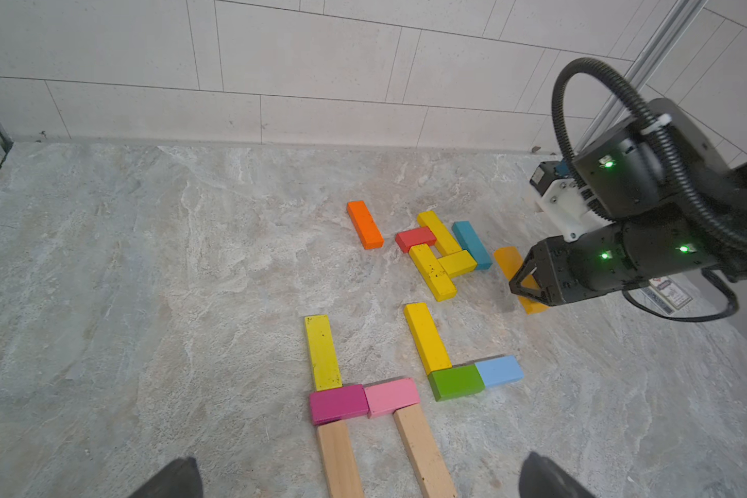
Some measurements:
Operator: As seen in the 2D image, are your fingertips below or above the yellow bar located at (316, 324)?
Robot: below
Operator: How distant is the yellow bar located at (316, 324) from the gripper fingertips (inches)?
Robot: 12
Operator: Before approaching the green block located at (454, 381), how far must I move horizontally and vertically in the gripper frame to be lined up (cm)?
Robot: 10 right, 19 down
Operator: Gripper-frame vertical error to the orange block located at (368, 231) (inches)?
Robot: 4 down
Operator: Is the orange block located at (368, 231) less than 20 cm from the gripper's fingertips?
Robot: nope
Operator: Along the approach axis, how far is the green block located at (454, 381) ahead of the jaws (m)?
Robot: 0.24
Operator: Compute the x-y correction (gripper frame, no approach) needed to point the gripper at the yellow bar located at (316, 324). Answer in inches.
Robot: 2 left, 6 down
